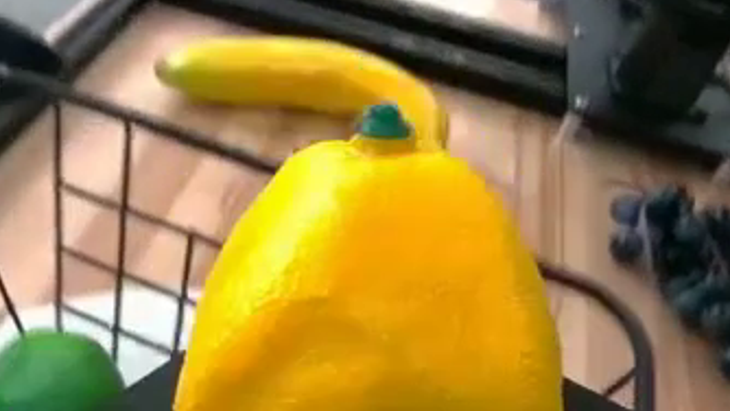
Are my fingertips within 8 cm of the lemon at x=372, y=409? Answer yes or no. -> yes
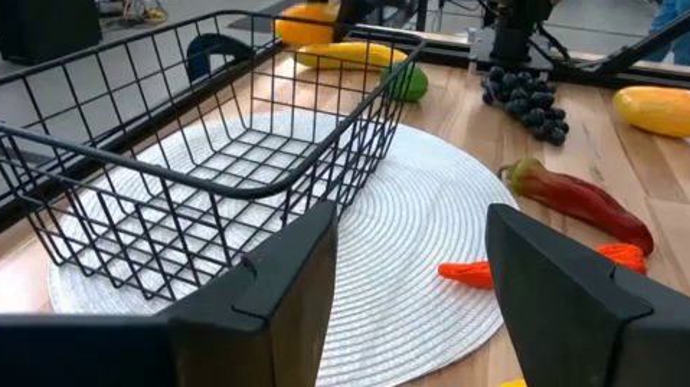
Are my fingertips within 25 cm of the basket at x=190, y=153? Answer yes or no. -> no
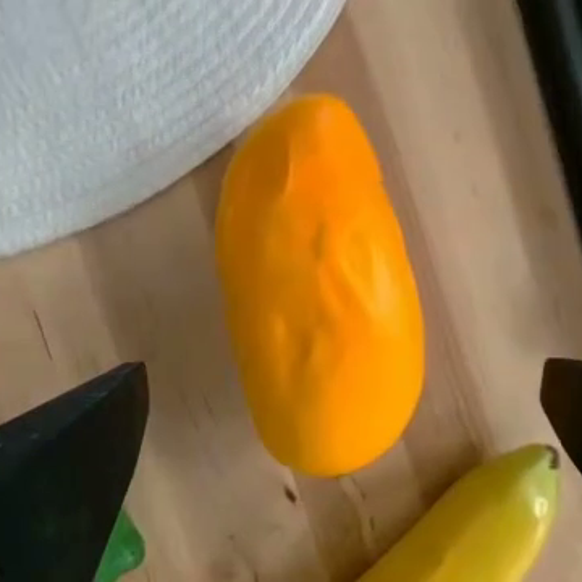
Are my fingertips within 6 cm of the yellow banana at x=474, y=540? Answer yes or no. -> no
